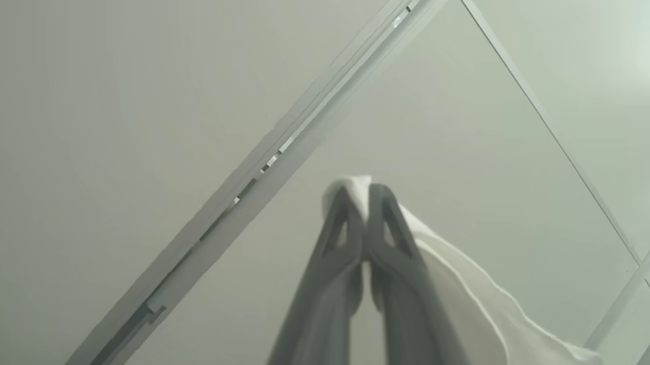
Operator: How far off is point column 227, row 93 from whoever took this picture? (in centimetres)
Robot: The depth is 57.1 centimetres.
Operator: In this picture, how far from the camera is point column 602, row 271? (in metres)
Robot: Close to 0.903 metres.
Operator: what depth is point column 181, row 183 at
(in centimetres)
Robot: Roughly 58.3 centimetres from the viewpoint.
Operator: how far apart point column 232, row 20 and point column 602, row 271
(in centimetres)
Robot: It comes to 98.8 centimetres.
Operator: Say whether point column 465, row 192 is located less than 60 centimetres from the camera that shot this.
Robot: No
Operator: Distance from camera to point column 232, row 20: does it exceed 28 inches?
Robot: No
